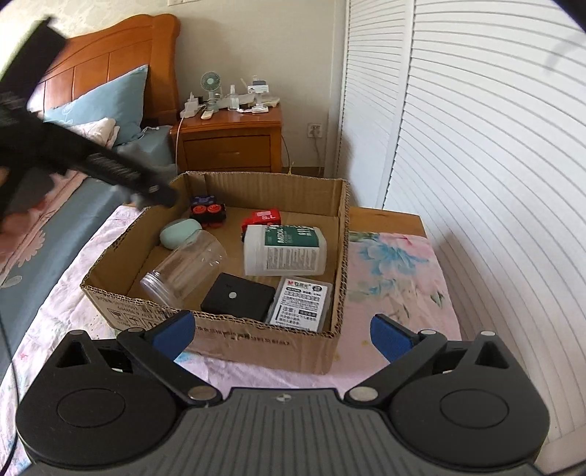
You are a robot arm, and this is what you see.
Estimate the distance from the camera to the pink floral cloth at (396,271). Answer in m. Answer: 0.328
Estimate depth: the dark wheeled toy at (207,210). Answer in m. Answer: 0.363
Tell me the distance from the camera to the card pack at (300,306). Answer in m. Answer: 0.263
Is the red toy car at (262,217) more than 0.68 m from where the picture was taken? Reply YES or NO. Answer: NO
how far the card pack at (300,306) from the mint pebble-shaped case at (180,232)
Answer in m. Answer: 0.186
